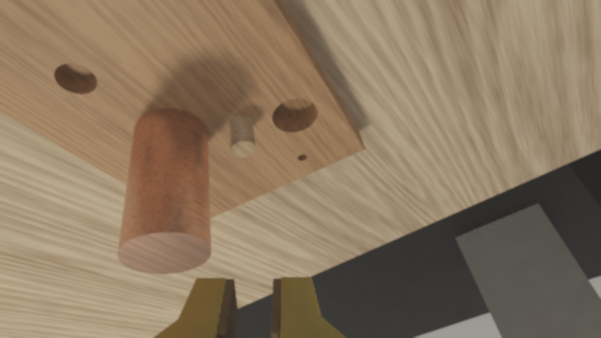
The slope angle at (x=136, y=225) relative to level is 90 deg.
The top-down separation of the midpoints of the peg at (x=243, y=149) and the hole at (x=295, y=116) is 26 mm.
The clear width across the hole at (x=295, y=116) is 22 mm.
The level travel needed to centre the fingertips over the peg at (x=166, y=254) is 38 mm.
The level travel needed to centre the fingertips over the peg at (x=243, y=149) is 19 mm.
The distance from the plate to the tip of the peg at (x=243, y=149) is 16 mm.
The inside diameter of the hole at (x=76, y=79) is 14 mm.
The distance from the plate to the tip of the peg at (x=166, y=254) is 61 mm.
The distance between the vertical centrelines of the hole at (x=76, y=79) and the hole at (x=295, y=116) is 91 mm.
